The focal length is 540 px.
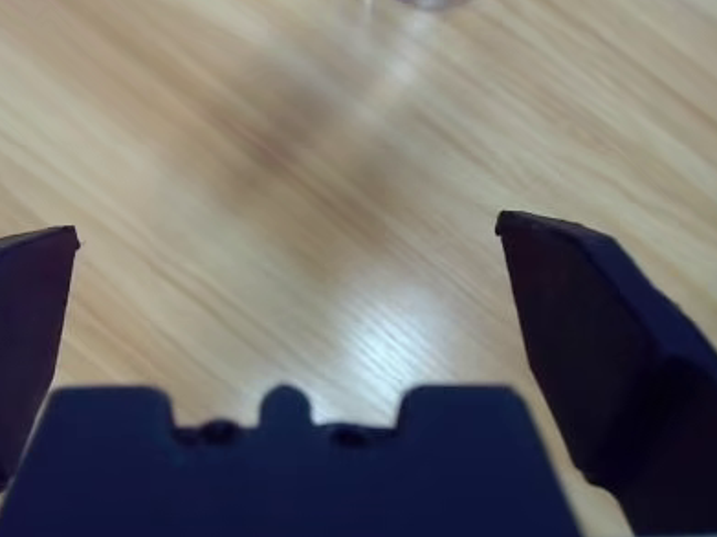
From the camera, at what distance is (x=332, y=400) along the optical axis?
29.3 cm

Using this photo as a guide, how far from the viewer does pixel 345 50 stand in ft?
0.933

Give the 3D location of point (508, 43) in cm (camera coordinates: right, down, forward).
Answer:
(7.6, -11.5, 28.9)

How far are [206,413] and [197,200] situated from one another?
0.115 metres

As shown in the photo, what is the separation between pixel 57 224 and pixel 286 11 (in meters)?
0.169

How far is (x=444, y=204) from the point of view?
11.46 inches

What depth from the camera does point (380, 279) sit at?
29.1 cm

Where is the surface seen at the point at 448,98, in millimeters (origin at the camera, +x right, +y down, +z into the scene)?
(46, -88, 288)

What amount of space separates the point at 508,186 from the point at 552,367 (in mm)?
196

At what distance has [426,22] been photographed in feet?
0.938

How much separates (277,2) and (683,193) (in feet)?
0.749

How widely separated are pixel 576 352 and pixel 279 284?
202mm

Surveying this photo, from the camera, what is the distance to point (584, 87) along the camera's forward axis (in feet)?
0.957

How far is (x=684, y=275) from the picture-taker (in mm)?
299

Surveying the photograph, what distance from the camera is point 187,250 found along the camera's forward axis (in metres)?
0.284

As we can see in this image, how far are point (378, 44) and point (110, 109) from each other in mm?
147

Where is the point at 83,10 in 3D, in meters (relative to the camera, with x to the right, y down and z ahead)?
(-0.148, -0.141, 0.275)

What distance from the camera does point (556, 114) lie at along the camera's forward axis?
29.2 cm
